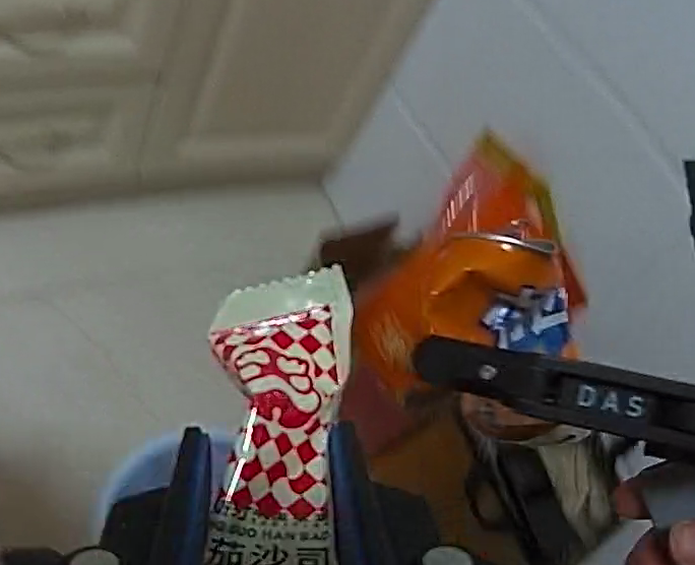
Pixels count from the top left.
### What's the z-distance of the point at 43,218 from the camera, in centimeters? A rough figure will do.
98 cm.

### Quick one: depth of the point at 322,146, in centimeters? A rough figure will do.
118 cm.

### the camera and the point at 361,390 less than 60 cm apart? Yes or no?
No.

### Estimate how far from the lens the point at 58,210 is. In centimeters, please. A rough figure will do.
100 cm.

